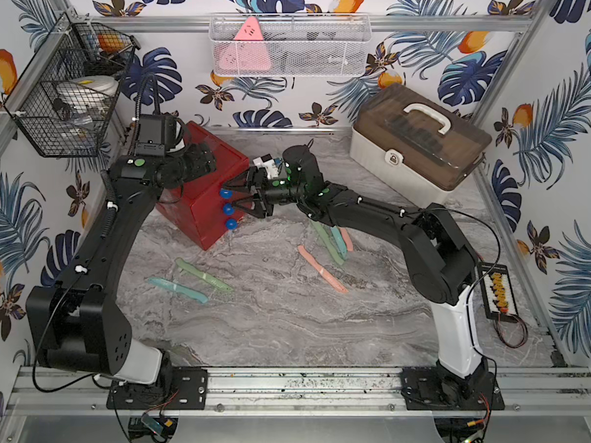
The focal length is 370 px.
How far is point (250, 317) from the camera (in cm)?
85.7
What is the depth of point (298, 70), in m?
0.920
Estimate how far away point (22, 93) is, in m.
0.757
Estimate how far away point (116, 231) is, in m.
0.490
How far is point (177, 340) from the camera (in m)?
0.828
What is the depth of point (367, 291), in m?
0.899
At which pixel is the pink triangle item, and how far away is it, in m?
(248, 56), 0.894 m
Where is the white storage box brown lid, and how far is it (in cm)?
(400, 129), 94.6 cm
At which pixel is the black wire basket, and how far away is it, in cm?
(64, 104), 84.2 cm
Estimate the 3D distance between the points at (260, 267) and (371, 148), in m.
0.448
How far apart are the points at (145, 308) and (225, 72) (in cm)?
61.0
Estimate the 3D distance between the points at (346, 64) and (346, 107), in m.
0.312
